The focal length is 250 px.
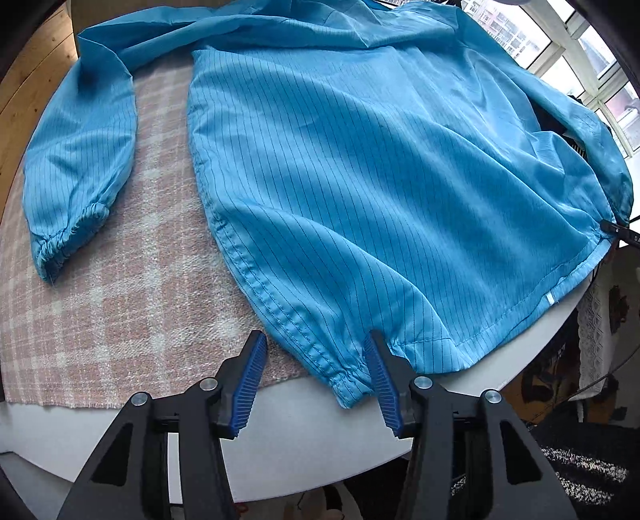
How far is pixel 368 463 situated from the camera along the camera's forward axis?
0.113m

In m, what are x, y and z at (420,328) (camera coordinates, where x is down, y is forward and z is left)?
(0.030, 0.119, -0.055)

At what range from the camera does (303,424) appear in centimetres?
11.4

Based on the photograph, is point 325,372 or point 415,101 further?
point 415,101

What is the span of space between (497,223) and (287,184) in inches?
6.53

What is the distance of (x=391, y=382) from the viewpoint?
0.252ft

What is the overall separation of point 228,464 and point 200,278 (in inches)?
4.24

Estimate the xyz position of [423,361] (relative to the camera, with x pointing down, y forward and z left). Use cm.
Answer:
(4.9, 11.8, -5.8)

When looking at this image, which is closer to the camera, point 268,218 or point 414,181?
point 268,218

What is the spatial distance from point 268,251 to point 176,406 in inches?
3.16

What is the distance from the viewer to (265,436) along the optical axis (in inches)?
4.28

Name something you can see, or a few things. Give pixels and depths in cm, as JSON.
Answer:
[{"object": "blue jacket", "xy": [360, 180], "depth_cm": 14.0}]

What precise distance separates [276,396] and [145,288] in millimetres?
94

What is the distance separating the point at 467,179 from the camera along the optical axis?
0.158 meters

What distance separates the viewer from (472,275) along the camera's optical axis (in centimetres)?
14.6

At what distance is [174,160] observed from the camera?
135mm

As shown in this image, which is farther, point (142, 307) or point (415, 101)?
point (415, 101)

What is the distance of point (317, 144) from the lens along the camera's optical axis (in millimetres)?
142
